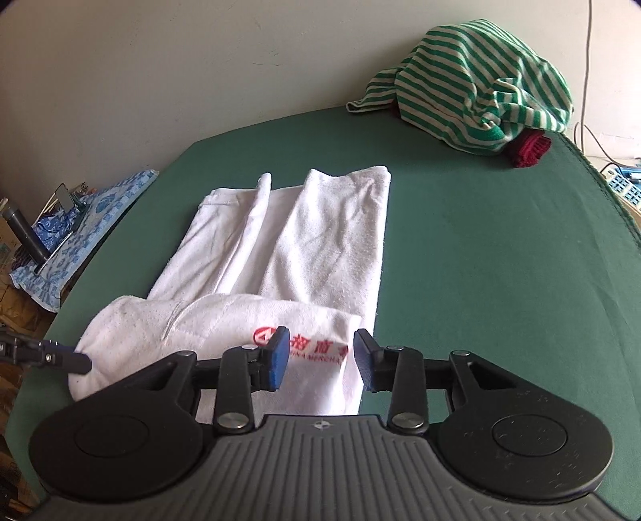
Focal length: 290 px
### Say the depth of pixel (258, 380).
9.1 centimetres or so.

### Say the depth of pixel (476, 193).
27.1 centimetres or so.

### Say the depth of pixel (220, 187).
42.8 centimetres or so.

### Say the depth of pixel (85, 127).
66.9 centimetres or so.

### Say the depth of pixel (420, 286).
21.7 centimetres or so.

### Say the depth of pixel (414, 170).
32.6 centimetres or so.

